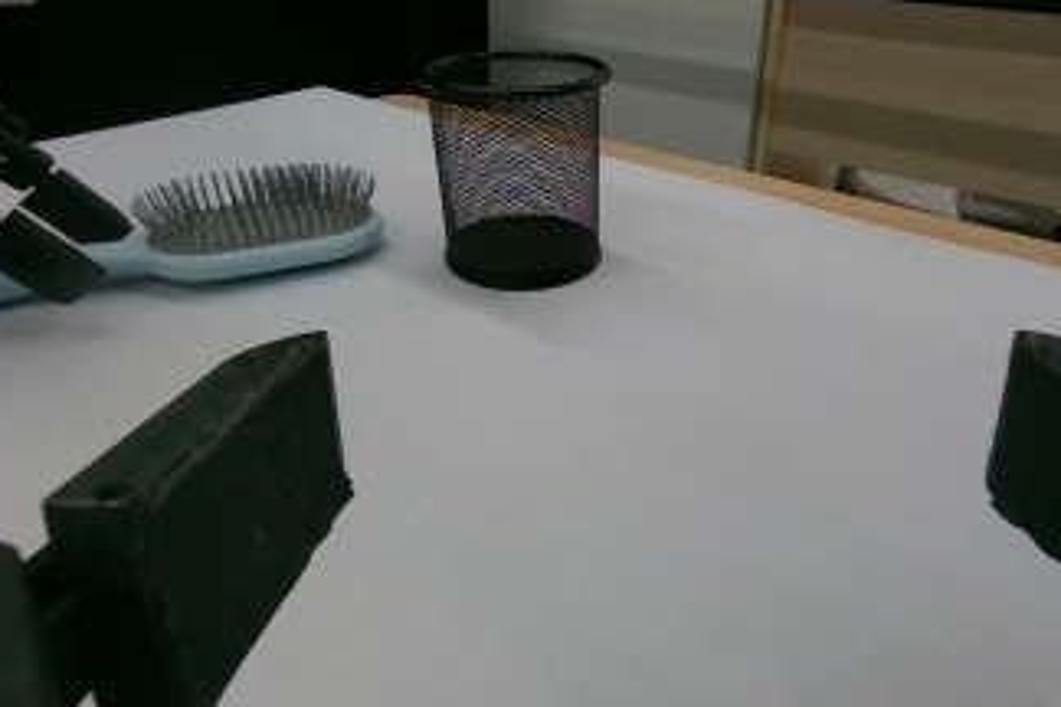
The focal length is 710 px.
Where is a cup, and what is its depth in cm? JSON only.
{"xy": [522, 168], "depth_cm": 31.8}
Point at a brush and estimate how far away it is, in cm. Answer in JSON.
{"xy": [260, 217], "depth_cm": 36.5}
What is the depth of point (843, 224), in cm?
43.3
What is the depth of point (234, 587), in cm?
6.9
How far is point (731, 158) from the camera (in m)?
1.593
